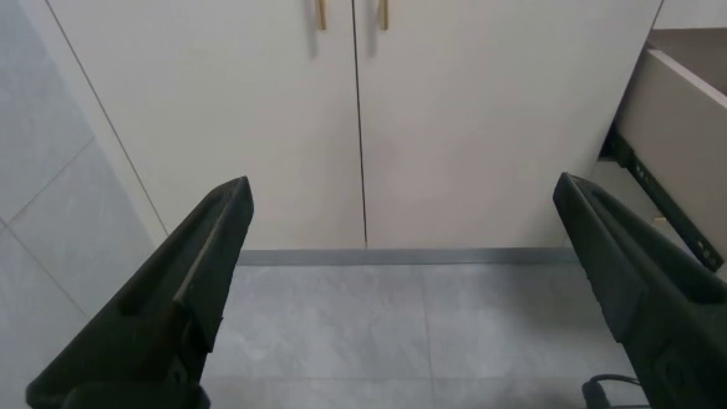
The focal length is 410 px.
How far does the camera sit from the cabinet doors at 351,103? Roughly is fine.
Close to 65 cm.
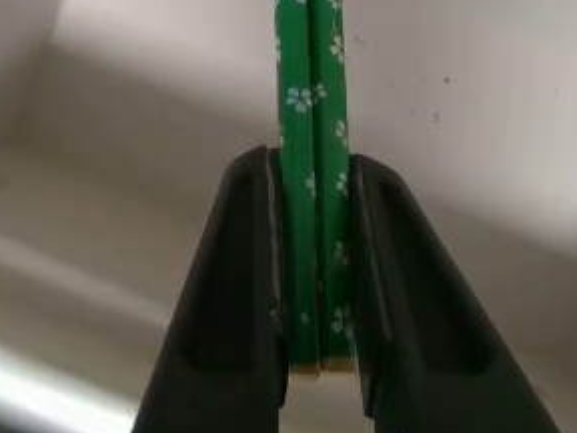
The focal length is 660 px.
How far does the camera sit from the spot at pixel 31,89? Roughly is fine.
Close to 34 cm.
